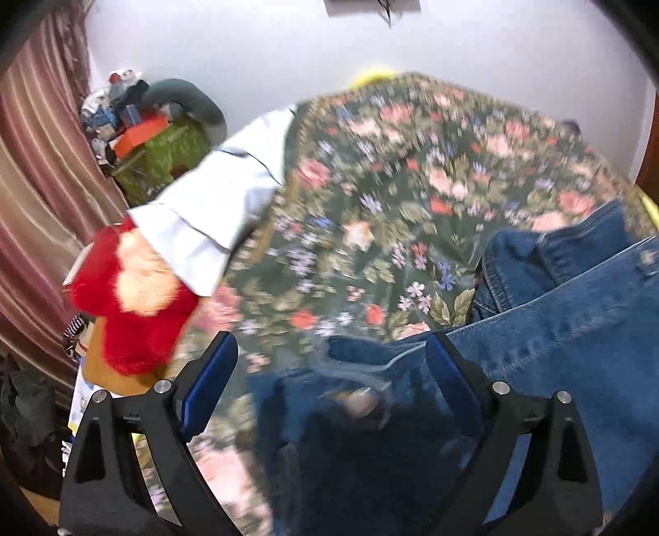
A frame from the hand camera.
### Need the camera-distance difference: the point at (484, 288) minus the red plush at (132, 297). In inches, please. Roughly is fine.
Around -3 inches.

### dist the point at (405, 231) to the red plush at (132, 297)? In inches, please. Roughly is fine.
Around 14 inches.

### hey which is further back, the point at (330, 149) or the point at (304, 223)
The point at (330, 149).

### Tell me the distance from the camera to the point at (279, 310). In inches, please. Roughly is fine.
Around 9 inches.

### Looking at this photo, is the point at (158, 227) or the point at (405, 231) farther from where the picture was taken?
The point at (158, 227).

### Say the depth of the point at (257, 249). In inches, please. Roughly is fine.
Around 11 inches.

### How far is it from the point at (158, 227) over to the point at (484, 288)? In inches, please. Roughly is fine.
Around 16 inches.

